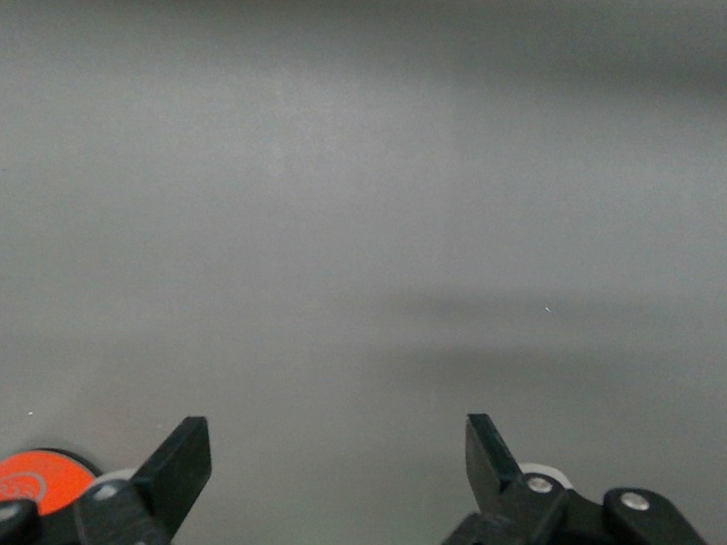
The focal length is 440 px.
1. Looking at this photo, what's the depth of the surface at <615, 42> (centimetres)? Tell me briefly.
From where the picture was taken, the surface at <615, 42> is about 50.1 cm away.
2. please estimate depth for the surface at <571, 270>
Give it in centimetres. Tell me briefly.
The surface at <571, 270> appears at a camera distance of 55.1 cm.
3. What is the depth value of the surface at <195, 302> (centimetres)? Tell me briefly.
From the viewpoint of this photo, the surface at <195, 302> is 57.9 cm away.
